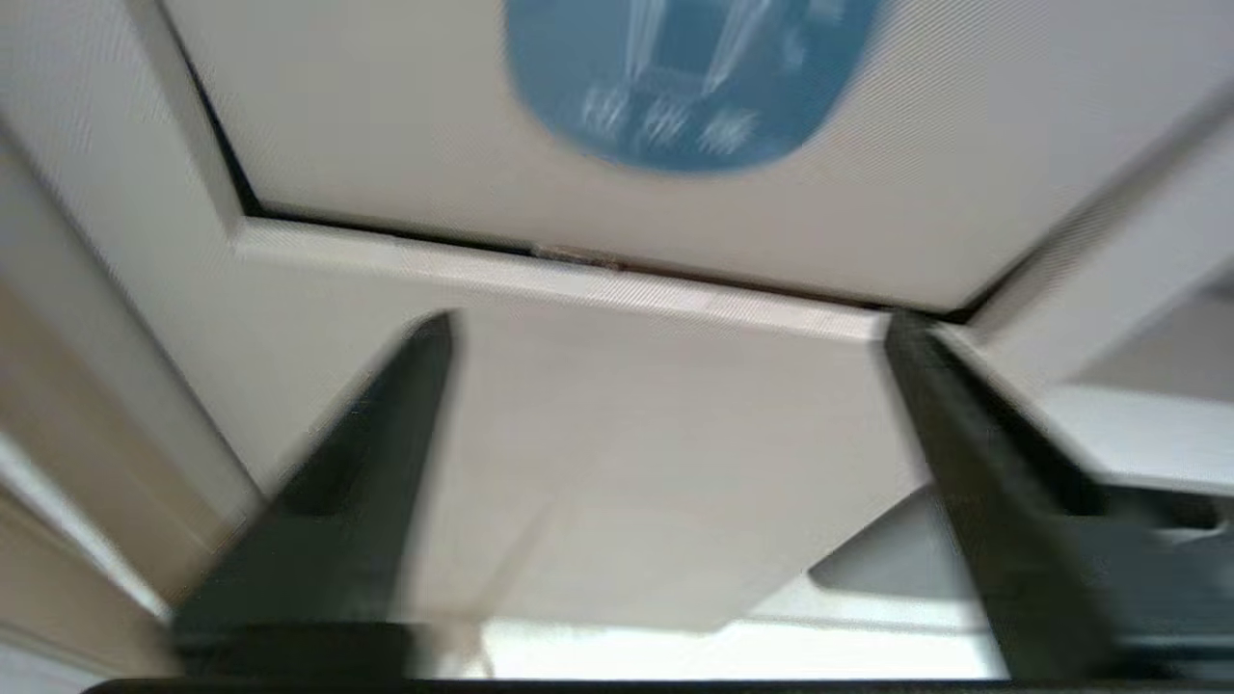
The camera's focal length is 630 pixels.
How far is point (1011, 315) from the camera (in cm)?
25.4
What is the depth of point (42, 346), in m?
0.25
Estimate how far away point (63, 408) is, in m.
0.27
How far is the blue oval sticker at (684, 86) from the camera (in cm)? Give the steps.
Actual span ≈ 9.9 cm
Edge pixels: (514, 86), (846, 86)
Apparent span = 846 - 514 = 332 px
Distance = focal length · actual span / apparent span = 630 · 9.9 / 332 = 18.8 cm
